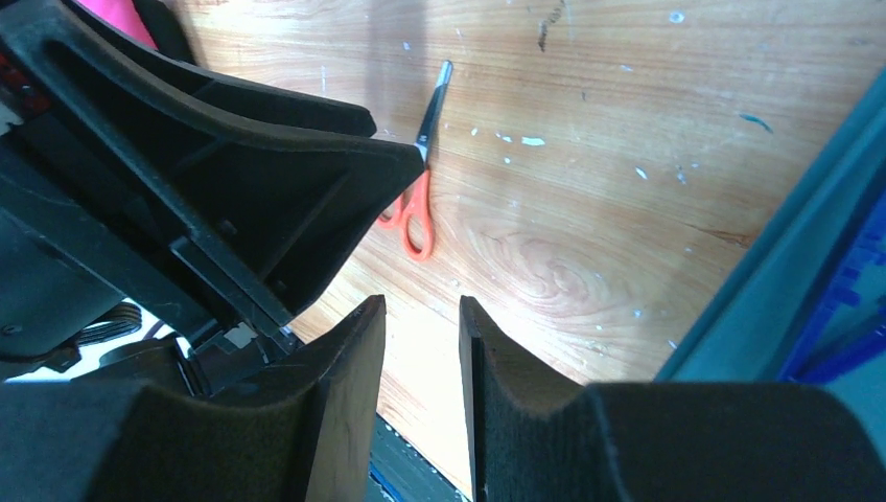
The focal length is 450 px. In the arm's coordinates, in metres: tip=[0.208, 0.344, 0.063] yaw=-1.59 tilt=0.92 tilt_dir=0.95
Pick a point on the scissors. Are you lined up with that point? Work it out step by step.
Scissors: pixel (416, 209)
Going straight down, the gripper lands at: (509, 266)
Gap right in the picture ~ -0.053 m
Gap up in the picture ~ 0.012 m
Picture right, in the arm's axes = (cos(yaw), sin(yaw)) = (cos(-1.59), sin(-1.59)) = (-0.019, -1.000)
Picture up, in the arm's axes = (-sin(yaw), cos(yaw)) = (1.000, -0.019)
Move = gap right * picture right + gap up * picture up = -0.053 * (-0.019, -1.000) + 0.012 * (1.000, -0.019) = (0.013, 0.053) m
Target = tip + move = (0.208, 0.344) + (0.013, 0.053) = (0.221, 0.397) m
Distance to move = sqrt(0.013**2 + 0.053**2) = 0.055 m
Lined up (within 0.02 m)? 0.055 >= 0.02, so no
